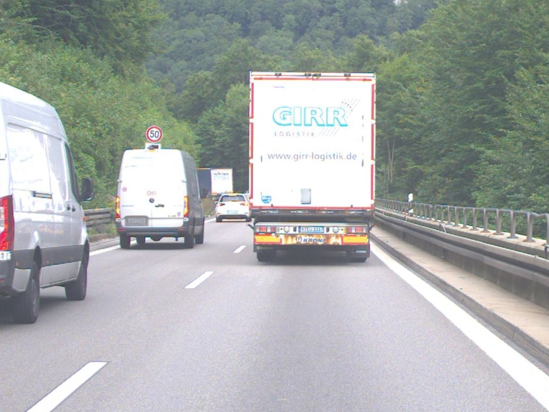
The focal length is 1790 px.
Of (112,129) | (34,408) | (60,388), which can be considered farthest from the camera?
(112,129)

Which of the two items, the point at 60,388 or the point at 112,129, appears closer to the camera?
the point at 60,388

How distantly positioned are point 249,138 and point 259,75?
1264 millimetres

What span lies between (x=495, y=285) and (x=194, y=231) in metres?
19.9

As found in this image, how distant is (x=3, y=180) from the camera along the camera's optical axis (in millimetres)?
17482

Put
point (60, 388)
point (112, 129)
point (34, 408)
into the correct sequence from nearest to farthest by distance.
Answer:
point (34, 408)
point (60, 388)
point (112, 129)

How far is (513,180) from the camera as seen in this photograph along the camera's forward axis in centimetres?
7443

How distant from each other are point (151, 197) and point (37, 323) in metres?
26.7

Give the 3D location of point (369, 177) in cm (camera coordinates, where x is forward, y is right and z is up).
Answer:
(3534, 188, 56)

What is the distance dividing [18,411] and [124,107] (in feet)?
199

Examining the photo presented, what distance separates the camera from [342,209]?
116ft

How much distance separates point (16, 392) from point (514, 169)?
62.0 m

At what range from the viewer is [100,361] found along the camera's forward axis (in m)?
15.9

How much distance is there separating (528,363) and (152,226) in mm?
30770

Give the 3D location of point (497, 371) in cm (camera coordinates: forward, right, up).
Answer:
(1520, 190, -140)

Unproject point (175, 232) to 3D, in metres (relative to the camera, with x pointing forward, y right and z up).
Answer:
(46.06, -2.53, -0.67)

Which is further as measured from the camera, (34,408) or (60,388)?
(60,388)

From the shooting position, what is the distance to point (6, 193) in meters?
17.4

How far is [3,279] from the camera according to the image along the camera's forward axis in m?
17.4

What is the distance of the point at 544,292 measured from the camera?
22.6 meters

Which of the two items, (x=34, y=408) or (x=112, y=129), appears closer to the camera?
(x=34, y=408)

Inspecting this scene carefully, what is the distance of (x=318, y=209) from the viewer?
35.4 metres

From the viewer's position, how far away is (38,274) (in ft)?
63.1
